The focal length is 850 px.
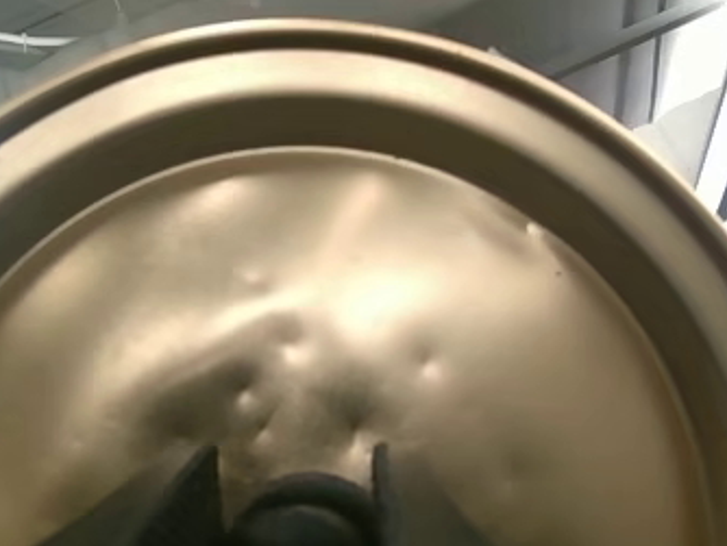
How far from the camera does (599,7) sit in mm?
1984

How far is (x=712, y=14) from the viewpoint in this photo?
2.068m

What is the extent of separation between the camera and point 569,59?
2.098 meters

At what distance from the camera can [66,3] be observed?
1.908 meters

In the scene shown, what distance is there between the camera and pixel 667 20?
204.4 centimetres
